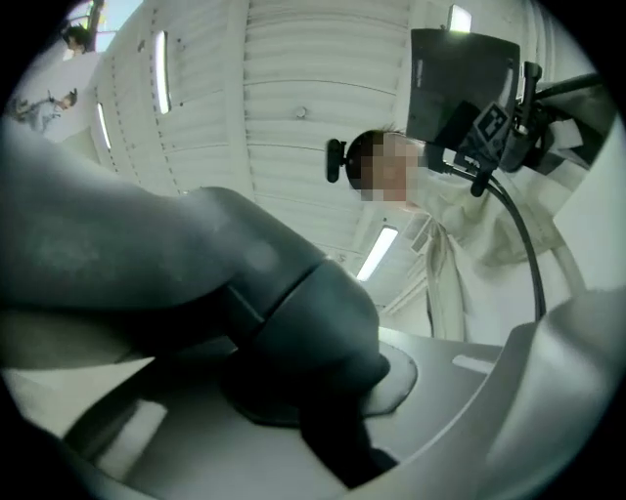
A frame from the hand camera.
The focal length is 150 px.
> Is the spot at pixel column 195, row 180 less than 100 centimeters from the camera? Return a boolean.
false
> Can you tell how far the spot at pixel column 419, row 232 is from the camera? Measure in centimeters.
184.1 centimeters
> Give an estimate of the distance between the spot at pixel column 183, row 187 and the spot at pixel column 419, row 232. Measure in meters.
4.155 meters
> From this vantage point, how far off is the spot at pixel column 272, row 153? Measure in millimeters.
1591 millimeters
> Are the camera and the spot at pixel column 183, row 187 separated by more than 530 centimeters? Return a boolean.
false
